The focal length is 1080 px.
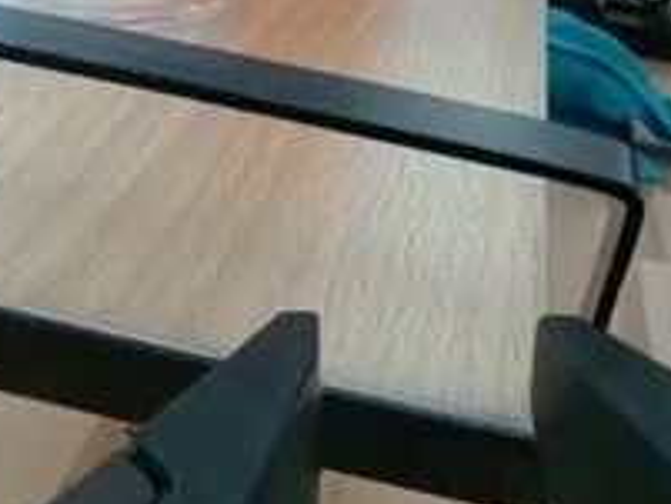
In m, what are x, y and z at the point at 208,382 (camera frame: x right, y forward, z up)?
(-0.010, 0.088, -0.010)

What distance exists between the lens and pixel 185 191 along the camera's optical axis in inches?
6.16

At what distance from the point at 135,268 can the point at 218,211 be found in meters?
0.018

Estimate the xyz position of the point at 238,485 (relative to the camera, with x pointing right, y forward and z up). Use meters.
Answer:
(-0.006, 0.070, -0.015)

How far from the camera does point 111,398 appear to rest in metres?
0.130

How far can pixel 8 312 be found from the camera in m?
0.129

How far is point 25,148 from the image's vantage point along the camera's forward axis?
0.531ft

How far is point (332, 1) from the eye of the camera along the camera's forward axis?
9.85 inches

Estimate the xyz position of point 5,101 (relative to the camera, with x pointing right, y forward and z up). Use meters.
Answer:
(-0.054, 0.174, 0.025)

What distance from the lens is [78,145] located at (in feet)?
0.539

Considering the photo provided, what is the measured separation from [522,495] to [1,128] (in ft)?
0.322

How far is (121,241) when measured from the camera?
0.144 metres

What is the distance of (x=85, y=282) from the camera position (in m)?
0.135

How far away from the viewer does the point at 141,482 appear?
7.1 centimetres
